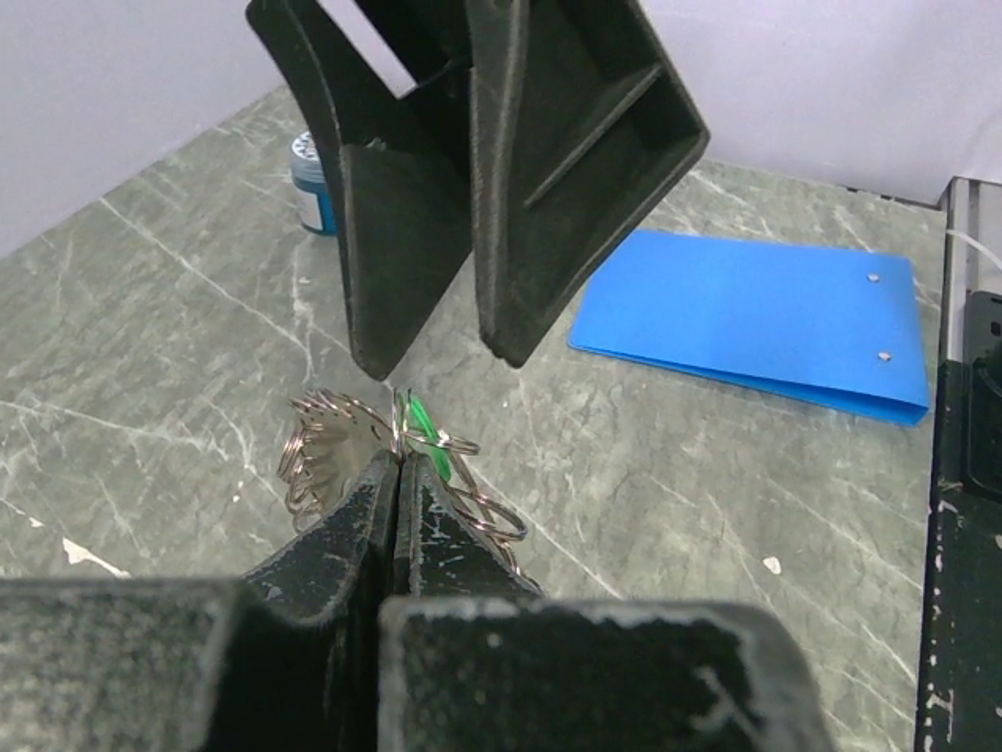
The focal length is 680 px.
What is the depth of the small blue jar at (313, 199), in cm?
55.6
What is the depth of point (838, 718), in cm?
31.2
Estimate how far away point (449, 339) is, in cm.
49.7
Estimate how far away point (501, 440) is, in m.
0.432
